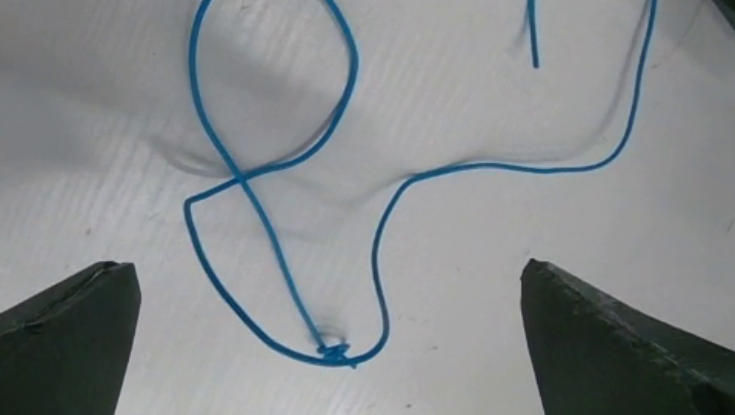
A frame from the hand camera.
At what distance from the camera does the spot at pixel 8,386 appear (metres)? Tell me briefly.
Along the camera's viewing axis, the spot at pixel 8,386 is 0.089 m out.
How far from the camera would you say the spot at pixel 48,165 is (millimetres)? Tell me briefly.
Measured from the camera, the spot at pixel 48,165 is 165 mm away.
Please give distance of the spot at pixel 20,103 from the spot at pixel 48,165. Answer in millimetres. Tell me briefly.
The distance from the spot at pixel 20,103 to the spot at pixel 48,165 is 17 mm.
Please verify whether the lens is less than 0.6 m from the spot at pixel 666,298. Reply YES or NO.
YES
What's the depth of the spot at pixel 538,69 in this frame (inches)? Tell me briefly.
From the viewpoint of this photo, the spot at pixel 538,69 is 9.1 in away.
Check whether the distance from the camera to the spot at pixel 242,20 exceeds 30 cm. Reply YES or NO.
NO
